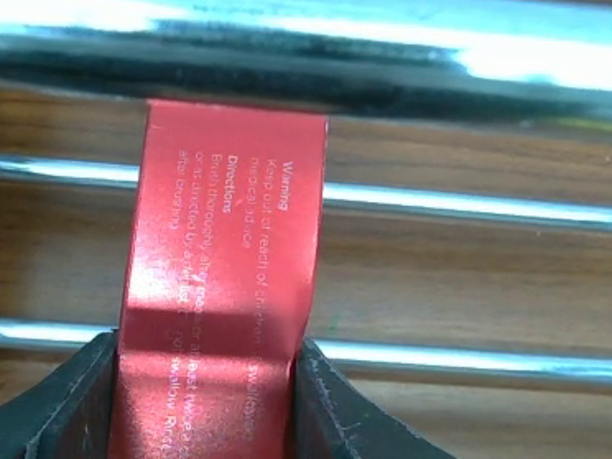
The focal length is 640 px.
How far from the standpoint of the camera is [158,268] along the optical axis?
0.427 ft

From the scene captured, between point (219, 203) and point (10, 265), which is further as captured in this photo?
point (10, 265)

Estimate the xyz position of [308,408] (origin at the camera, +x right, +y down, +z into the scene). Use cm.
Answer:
(0.0, 3.2, 11.3)

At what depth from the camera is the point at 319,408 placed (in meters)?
0.10

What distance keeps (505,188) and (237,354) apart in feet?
0.55

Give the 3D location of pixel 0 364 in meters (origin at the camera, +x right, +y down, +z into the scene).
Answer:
(-0.106, 0.047, 0.211)

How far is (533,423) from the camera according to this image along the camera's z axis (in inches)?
9.06

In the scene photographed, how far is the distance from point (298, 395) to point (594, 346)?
0.16m

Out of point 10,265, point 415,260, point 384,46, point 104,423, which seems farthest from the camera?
point 415,260

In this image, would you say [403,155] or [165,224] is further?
[403,155]

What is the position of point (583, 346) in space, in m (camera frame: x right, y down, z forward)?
(0.101, 0.043, 0.243)

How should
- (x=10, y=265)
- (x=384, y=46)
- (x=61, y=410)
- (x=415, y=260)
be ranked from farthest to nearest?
(x=415, y=260) > (x=10, y=265) > (x=61, y=410) > (x=384, y=46)

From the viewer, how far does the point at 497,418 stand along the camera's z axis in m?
0.23

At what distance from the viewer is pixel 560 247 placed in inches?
10.06

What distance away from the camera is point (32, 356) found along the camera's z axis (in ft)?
0.70

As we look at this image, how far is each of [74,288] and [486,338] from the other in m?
0.15

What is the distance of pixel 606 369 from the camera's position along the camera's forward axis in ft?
0.74

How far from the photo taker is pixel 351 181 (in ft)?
0.83

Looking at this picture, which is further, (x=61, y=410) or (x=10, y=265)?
(x=10, y=265)

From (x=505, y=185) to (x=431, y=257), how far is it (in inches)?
1.74

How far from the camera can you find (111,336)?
0.14 m

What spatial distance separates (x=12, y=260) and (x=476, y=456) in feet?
0.58

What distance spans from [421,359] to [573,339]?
66 mm
